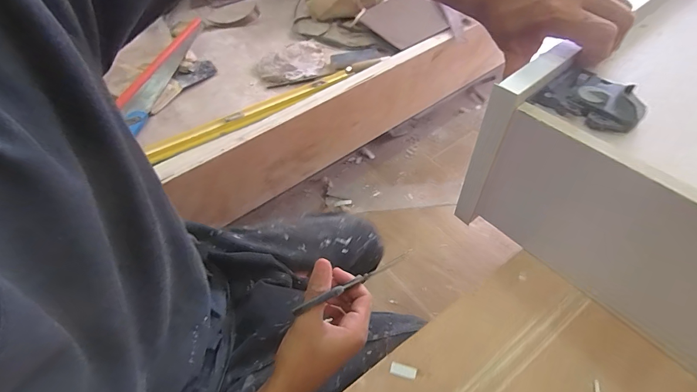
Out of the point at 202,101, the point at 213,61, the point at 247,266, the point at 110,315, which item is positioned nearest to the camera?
the point at 110,315

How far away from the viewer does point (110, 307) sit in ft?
0.803

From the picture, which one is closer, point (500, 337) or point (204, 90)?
point (500, 337)

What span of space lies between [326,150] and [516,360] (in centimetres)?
64.9

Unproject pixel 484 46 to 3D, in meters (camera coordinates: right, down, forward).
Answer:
(0.385, -0.423, 1.003)

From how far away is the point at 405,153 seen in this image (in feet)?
3.895

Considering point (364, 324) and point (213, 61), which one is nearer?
point (364, 324)

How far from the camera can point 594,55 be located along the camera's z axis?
0.298 meters

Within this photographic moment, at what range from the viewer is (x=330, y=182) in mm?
1109

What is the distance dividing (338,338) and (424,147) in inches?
37.76

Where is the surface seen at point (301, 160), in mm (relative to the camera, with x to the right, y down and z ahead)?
(-111, -83, 833)

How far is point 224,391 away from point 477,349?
1.108 feet

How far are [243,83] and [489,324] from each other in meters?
0.762

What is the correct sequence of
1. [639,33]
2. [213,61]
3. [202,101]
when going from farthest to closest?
[213,61], [202,101], [639,33]

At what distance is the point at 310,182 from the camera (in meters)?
1.099

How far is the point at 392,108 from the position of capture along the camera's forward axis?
0.900 metres

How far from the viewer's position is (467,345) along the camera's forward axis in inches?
12.48

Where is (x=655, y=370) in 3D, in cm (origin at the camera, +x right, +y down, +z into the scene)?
(25.6, 14.6, 29.7)

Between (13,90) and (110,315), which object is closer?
(13,90)

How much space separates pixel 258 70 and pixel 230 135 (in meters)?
0.254

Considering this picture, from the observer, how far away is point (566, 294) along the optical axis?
339 millimetres

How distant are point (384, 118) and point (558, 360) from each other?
0.696 meters

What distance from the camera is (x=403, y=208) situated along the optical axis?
105.7 centimetres
